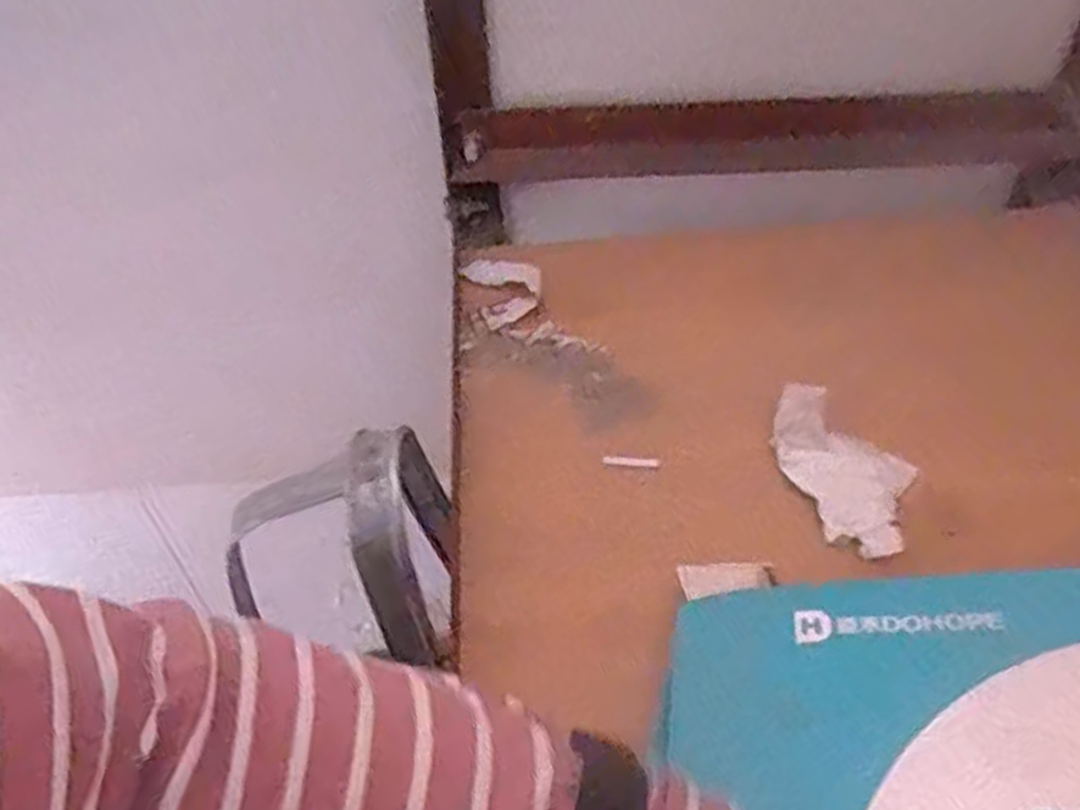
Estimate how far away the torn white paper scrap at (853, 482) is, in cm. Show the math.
Endpoints: (772, 425), (903, 542)
True size: about 10.6 cm
Apparent size = sqrt((903 - 772)^2 + (542 - 425)^2) = 176 px
Focal length: about 920 px
Depth = focal length * true size / apparent size = 920 * 10.6 / 176 = 55.4 cm
